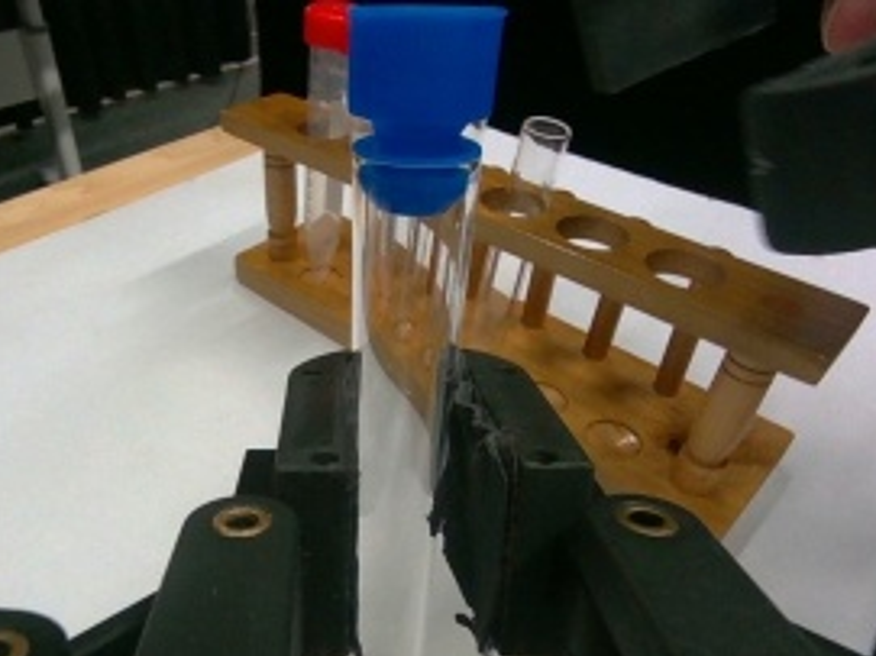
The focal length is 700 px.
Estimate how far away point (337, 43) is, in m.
0.239
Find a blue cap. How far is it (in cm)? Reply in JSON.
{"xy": [425, 46], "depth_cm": 5.8}
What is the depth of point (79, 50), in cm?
202.6
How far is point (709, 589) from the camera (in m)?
0.062
